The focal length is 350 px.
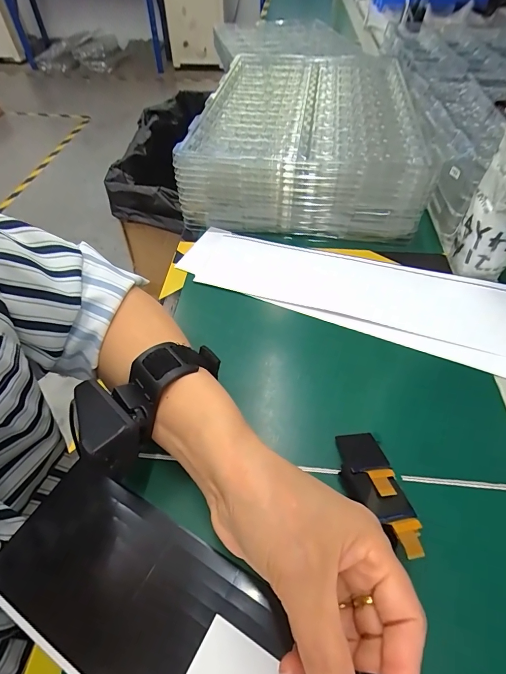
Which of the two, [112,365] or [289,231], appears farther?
[289,231]

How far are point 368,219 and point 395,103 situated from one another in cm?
21.5

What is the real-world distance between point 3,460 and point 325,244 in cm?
36.0

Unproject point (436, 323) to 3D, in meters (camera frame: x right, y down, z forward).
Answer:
(0.210, -0.015, 0.405)

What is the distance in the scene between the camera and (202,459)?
19.2cm

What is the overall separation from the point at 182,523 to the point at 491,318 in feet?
1.185

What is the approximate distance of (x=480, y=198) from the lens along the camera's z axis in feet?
1.068

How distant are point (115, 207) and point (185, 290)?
504 millimetres

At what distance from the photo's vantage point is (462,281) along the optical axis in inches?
14.16

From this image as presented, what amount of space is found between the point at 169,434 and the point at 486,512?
0.709 feet

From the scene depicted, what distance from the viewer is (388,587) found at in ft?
0.512

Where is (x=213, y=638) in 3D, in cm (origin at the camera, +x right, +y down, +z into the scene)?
(-2.2, 16.4, 19.3)

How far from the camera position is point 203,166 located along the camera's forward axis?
369mm

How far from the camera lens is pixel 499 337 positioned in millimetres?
388

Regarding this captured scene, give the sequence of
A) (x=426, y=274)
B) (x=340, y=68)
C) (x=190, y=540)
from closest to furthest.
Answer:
(x=190, y=540) < (x=426, y=274) < (x=340, y=68)

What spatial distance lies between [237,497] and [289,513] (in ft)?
0.081

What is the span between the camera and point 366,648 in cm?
16.0

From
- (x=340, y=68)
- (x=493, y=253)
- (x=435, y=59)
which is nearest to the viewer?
(x=493, y=253)

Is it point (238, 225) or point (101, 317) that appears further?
point (238, 225)

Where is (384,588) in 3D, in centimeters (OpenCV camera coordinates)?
(5.8, 11.1, 15.6)

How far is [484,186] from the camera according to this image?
320mm

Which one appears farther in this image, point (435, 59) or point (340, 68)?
point (435, 59)

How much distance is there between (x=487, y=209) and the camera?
316mm
